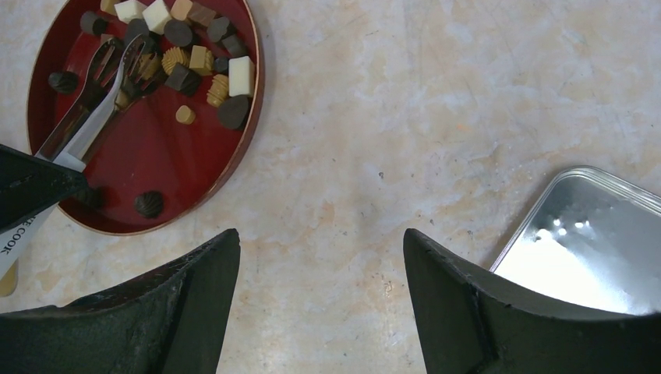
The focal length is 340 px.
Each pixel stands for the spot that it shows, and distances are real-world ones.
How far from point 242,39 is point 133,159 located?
0.574 feet

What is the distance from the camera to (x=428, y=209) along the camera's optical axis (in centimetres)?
27.3

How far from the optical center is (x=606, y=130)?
0.241m

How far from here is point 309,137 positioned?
30.9 cm

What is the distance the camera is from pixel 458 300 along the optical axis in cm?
8.8

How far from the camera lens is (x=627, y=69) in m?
0.241

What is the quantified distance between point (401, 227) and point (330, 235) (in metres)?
0.061

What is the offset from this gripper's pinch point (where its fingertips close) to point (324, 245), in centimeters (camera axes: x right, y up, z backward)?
(-0.1, -2.8, -14.7)

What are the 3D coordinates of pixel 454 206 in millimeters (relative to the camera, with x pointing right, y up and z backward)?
(98, -13, -267)

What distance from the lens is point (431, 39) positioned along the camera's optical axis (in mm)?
285

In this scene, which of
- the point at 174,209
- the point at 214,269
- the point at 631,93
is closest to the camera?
the point at 214,269

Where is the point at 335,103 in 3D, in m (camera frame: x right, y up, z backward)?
(0.004, 0.078, -0.305)

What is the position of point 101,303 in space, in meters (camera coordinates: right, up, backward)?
(-0.048, -0.024, -0.070)

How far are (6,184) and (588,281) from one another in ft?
1.331

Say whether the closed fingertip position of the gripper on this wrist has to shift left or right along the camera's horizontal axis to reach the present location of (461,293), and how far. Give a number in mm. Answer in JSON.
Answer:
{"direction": "right", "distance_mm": 38}

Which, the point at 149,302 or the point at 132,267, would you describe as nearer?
the point at 149,302

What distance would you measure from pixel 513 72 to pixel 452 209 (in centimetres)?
11.8

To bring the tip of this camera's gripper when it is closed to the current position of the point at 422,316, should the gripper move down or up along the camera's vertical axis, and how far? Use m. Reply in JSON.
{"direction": "down", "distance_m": 0.025}

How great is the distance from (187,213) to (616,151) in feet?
1.153

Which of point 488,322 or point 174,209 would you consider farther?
point 174,209

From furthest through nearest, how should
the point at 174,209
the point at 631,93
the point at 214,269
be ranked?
the point at 174,209, the point at 631,93, the point at 214,269

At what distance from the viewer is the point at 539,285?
0.801ft

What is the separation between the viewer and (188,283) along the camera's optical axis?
91mm

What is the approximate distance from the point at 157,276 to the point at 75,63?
0.445 metres

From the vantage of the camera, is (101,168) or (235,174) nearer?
(235,174)

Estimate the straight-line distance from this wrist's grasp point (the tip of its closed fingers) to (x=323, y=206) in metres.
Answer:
0.151

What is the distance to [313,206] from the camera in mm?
302
